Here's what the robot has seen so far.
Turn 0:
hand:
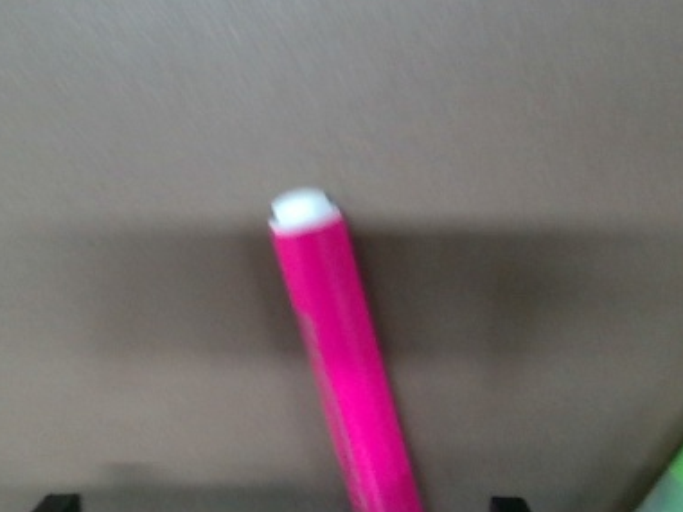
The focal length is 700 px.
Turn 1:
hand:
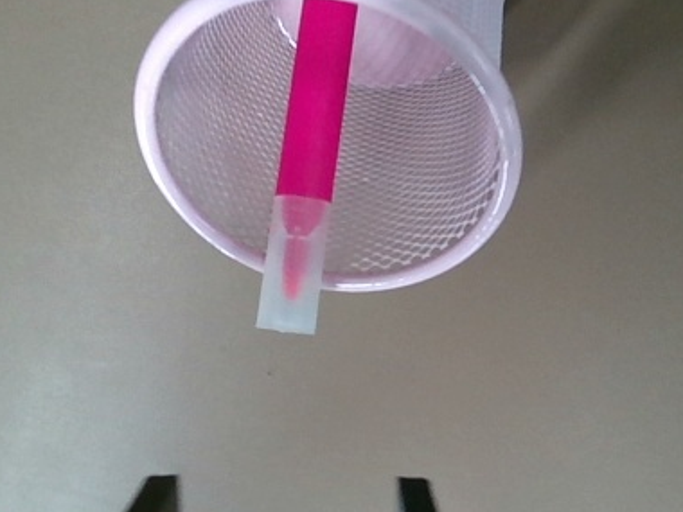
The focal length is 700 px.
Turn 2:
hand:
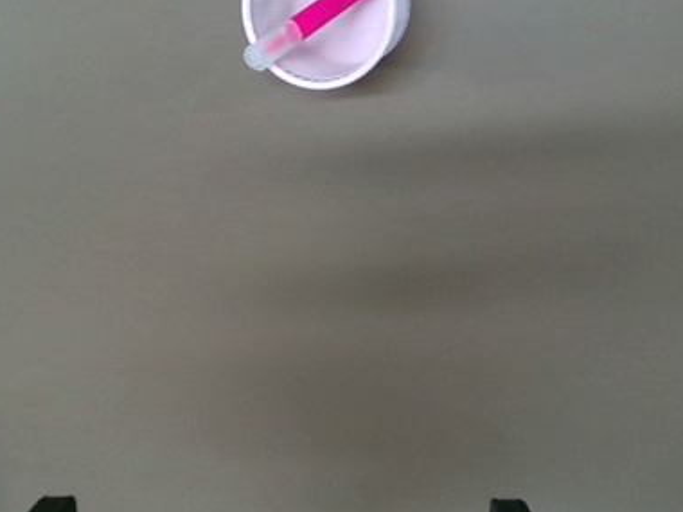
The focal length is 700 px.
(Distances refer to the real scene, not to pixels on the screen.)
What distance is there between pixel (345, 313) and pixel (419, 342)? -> 63mm
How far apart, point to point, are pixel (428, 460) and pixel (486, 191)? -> 240mm
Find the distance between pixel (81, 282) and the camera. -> 594mm
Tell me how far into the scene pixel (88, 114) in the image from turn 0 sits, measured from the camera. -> 143mm
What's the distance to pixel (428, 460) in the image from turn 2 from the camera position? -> 594mm
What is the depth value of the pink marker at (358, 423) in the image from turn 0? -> 153mm
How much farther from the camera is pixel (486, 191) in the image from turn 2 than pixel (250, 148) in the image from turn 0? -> 360mm
